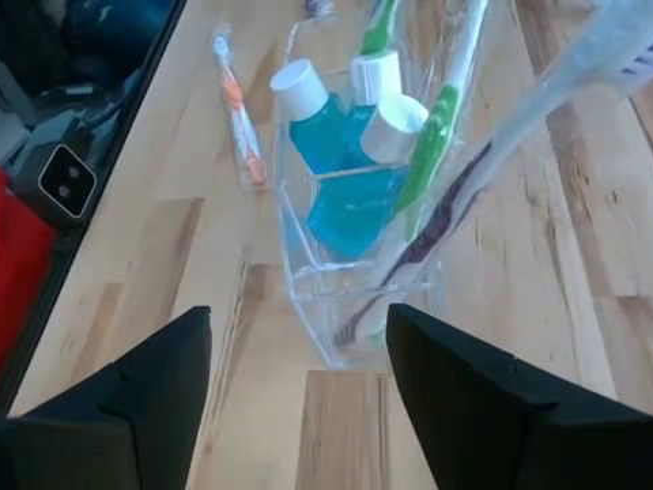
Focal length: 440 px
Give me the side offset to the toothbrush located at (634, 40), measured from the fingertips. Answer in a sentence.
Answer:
To be in line with the toothbrush located at (634, 40), the fingertips should slide 62 mm right.
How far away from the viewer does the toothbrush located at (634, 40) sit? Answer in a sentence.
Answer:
The toothbrush located at (634, 40) sits 86 mm from the camera.
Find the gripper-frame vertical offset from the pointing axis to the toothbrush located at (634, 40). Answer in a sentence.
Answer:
For the arm to point straight at the toothbrush located at (634, 40), its up/down shift in the gripper's own frame is 63 mm up.
